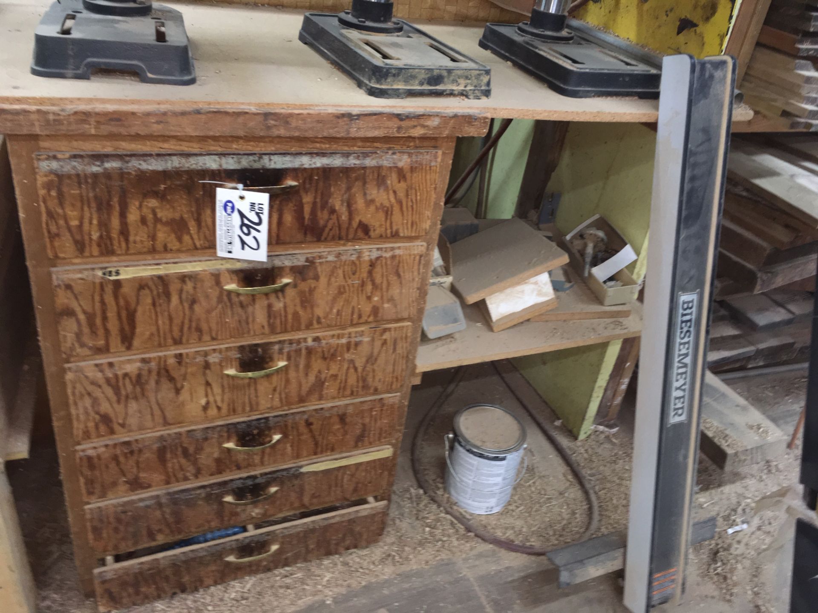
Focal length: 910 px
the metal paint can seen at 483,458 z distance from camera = 1.78 m
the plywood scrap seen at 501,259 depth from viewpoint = 1.79 m
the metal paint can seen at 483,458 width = 0.16 m
